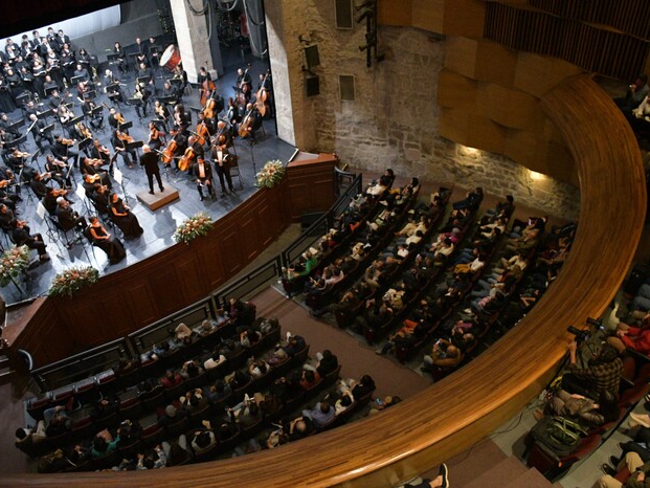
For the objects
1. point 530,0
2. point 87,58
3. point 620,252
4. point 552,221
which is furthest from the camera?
point 87,58

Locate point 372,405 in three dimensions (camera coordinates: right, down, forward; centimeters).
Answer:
(76, 262, 958)

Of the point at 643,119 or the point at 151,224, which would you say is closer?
the point at 643,119

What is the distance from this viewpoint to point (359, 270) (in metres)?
12.1

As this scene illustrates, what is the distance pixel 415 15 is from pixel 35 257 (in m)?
9.80

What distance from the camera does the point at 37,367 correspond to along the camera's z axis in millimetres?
11487

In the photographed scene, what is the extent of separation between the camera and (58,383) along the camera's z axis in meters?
11.4

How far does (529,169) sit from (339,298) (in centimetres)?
525

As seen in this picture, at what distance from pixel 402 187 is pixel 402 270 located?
115 inches

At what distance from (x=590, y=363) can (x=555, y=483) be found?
4.09 ft

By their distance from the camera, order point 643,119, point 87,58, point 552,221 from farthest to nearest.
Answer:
1. point 87,58
2. point 552,221
3. point 643,119

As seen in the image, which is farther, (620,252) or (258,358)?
(258,358)

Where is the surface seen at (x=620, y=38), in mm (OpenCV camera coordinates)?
(5151, -3589, 10215)

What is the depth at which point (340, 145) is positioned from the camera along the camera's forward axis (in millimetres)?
16151

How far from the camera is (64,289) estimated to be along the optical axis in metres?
11.7

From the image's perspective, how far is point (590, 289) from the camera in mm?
6513

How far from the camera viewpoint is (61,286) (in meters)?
11.7

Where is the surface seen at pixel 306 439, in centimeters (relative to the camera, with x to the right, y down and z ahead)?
(-17, 181, 550)

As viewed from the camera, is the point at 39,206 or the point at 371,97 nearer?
the point at 39,206

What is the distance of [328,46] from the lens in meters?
14.7

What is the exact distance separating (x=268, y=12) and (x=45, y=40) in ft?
36.3

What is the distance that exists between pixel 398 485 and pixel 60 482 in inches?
131

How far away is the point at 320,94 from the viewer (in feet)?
50.9
